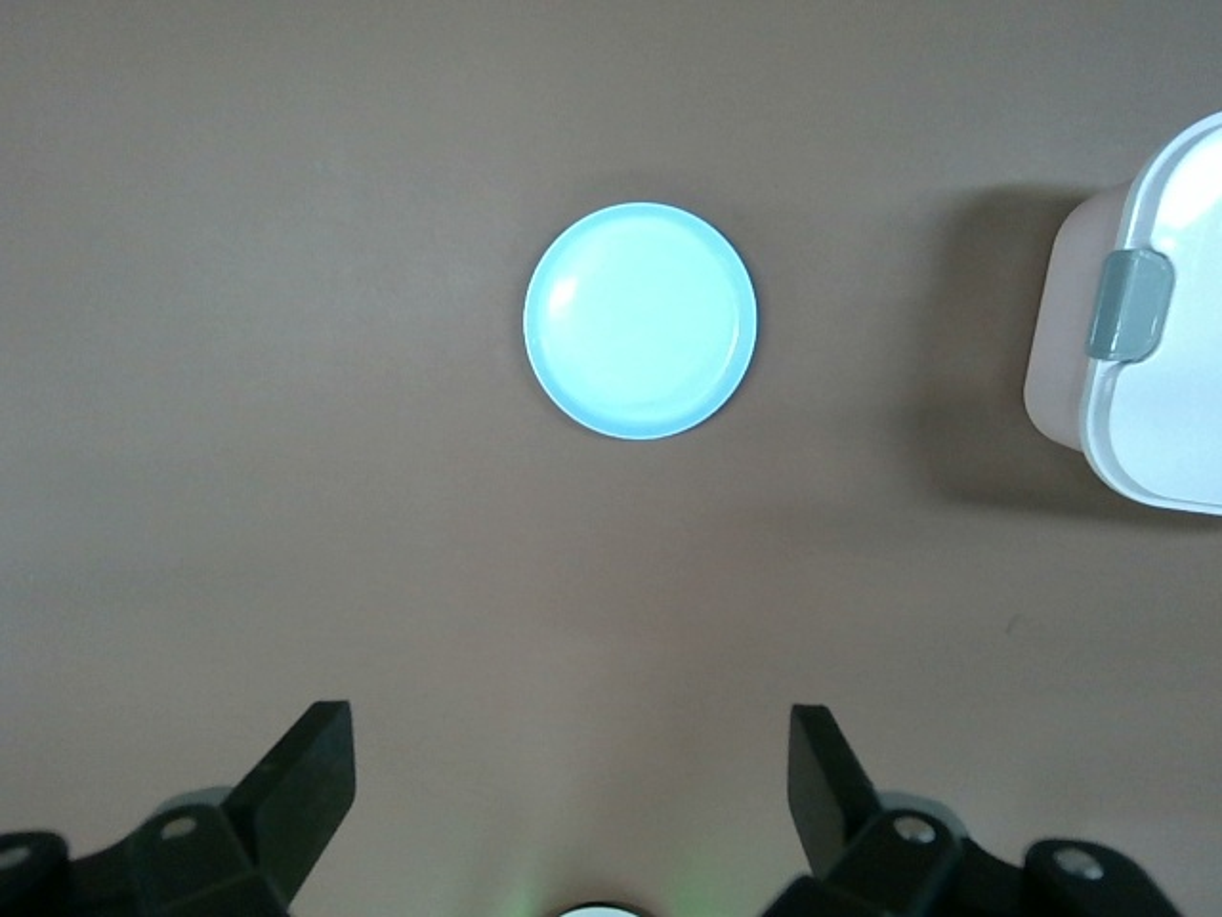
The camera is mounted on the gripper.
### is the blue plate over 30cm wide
No

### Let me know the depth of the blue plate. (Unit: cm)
Close to 60.1cm.

